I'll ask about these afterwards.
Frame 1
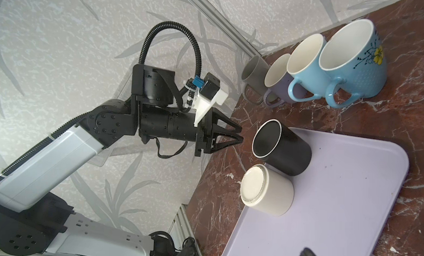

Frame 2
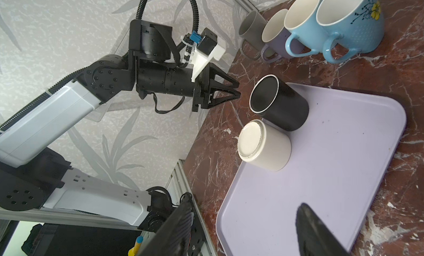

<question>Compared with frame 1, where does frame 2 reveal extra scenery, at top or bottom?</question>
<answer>bottom</answer>
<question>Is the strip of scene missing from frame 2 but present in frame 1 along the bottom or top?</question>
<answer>top</answer>
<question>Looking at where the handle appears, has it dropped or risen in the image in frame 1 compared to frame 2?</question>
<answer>dropped</answer>
